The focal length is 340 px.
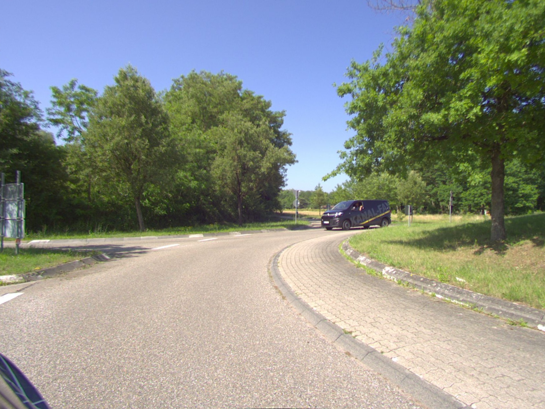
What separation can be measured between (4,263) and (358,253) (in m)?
8.25

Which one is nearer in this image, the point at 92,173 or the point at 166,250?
the point at 166,250

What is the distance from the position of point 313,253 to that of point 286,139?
2756 centimetres

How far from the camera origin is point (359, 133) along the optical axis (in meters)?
9.25

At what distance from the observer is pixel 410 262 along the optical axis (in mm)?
6869

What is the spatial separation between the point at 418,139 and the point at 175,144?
1528cm

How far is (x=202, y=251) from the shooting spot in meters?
11.9

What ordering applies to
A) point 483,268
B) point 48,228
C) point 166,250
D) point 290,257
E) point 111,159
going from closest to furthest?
point 483,268
point 290,257
point 166,250
point 111,159
point 48,228

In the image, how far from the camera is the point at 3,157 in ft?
59.4

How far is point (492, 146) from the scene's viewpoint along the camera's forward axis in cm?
803

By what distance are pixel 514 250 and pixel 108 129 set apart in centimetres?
1702

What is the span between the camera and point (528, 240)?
7735mm

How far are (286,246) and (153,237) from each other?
24.8 feet

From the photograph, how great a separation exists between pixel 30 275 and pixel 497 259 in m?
9.74

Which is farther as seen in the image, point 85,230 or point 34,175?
point 85,230

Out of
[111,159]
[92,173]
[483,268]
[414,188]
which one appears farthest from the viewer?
[414,188]

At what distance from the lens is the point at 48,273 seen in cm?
759

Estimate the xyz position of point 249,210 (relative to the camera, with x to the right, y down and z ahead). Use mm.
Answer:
(-1956, 484, 29360)

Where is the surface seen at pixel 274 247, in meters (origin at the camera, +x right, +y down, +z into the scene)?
(0.09, 1.56, 12.71)

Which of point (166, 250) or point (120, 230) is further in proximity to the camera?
point (120, 230)

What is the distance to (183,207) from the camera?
82.9ft

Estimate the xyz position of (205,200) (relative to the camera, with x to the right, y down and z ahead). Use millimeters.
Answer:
(-5149, -289, 26141)

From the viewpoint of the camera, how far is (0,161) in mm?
17822
